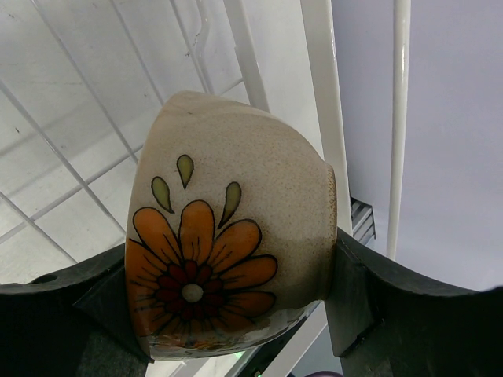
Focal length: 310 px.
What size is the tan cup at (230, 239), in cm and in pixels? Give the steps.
Real size ≈ 8.6 cm
Edge pixels: (221, 353), (242, 104)
Apparent size = √((242 - 221)² + (353 - 104)²) = 250 px
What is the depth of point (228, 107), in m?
0.103
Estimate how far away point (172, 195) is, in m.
0.090
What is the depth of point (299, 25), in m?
0.262
